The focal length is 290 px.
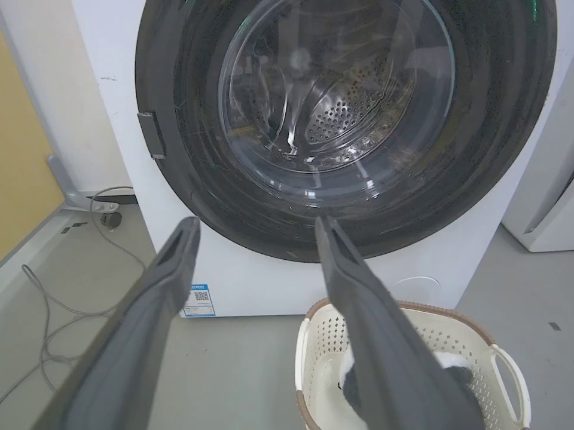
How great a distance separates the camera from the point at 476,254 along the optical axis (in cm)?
56.0

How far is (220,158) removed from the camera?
418 millimetres

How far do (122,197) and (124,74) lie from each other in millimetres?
815

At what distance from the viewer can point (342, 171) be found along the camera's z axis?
483 mm

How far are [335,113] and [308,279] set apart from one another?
315mm

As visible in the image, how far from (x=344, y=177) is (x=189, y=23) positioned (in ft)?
1.011

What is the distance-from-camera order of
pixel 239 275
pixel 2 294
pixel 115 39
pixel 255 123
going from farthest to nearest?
pixel 2 294 > pixel 239 275 > pixel 255 123 > pixel 115 39

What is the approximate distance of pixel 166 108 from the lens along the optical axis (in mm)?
348

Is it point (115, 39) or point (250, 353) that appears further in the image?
point (250, 353)

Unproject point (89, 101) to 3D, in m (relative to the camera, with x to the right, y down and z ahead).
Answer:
(-0.616, -0.355, 0.849)

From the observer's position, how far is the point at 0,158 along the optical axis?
0.726 m

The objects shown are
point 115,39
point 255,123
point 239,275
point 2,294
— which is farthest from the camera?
point 2,294

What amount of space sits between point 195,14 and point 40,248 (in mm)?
989

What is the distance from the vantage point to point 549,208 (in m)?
0.758

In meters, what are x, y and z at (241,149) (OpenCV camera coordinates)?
(-0.070, -0.100, 0.440)

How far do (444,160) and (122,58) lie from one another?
438 mm

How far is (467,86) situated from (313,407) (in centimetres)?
54.4

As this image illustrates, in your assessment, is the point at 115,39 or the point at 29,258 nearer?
the point at 115,39

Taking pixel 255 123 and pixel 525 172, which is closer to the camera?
pixel 255 123

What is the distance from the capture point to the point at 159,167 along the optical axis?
391mm

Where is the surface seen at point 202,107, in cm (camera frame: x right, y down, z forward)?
(-11.2, -14.2, 37.6)

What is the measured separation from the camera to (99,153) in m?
0.955

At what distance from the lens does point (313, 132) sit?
1.487 ft
